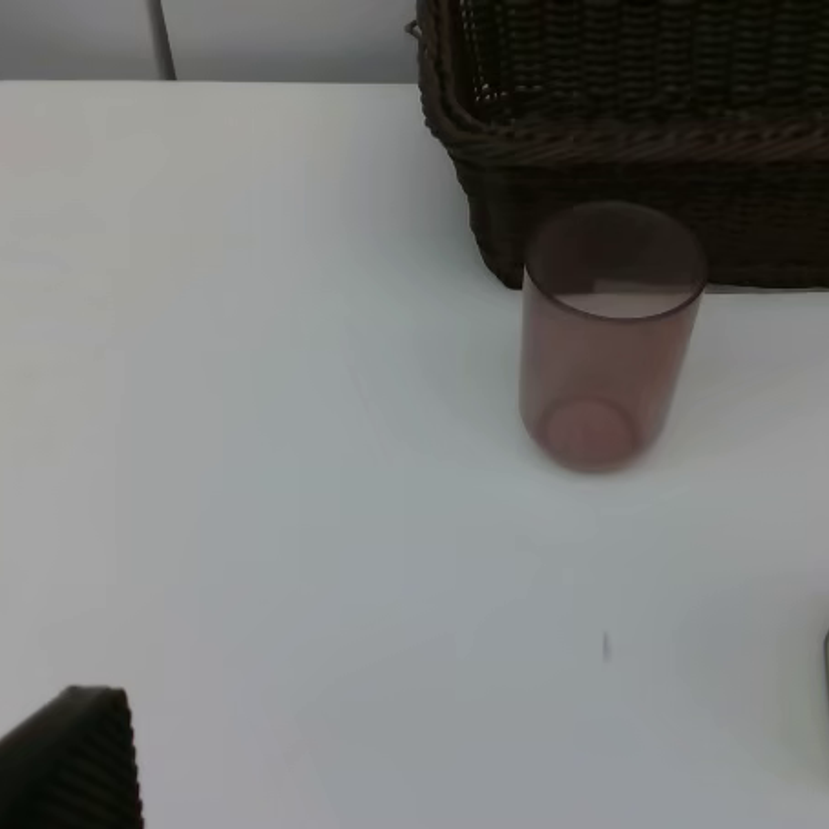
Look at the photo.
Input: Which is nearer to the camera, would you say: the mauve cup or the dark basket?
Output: mauve cup
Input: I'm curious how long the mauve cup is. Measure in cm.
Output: 11.0
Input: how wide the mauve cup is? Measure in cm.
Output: 6.2
